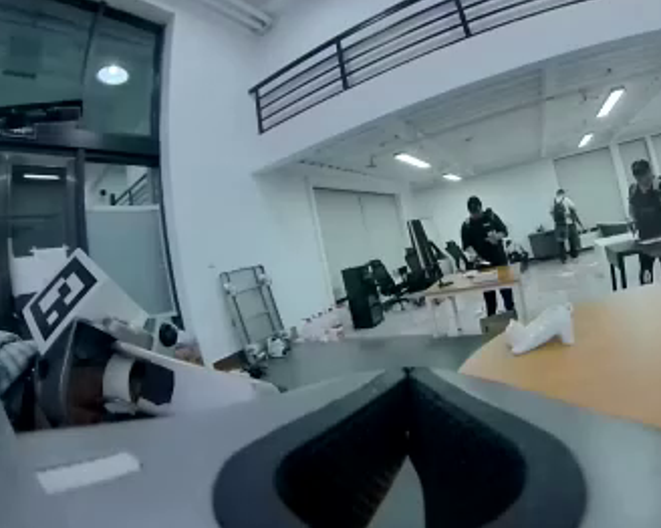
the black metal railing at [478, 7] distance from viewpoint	2.4 meters.
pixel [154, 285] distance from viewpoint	3.6 meters.
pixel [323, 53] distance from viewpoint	3.8 meters.
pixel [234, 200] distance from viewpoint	4.2 meters.
